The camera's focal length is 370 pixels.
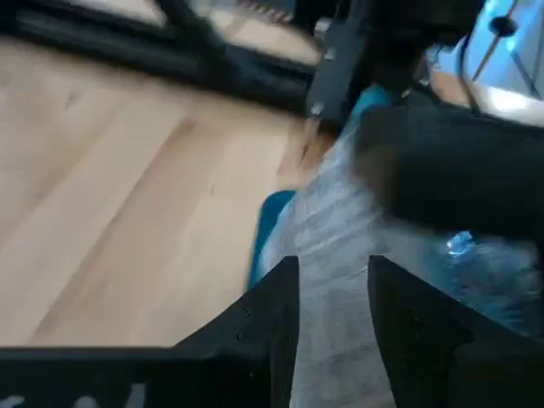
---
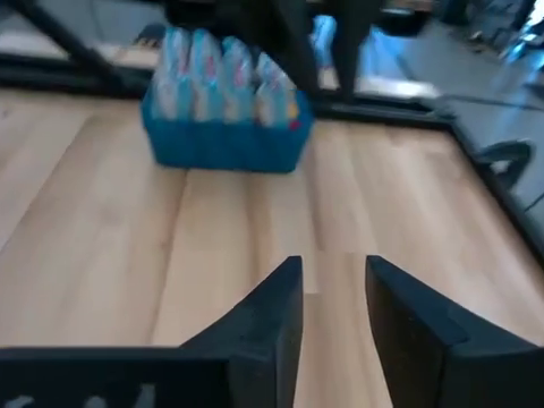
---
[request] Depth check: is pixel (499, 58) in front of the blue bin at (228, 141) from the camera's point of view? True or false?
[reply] False.
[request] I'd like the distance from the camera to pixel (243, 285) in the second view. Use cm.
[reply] 32.4 centimeters.
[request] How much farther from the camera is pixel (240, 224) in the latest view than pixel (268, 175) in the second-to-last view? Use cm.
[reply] 10.2 centimeters.
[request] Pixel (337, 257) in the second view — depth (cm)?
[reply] 35.8 centimeters.
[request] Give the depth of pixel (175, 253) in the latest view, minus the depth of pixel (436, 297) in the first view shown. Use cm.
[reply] 26.9 centimeters.
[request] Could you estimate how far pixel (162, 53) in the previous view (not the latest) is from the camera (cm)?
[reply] 33.9 centimeters.
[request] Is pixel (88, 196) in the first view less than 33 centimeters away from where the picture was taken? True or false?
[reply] True.
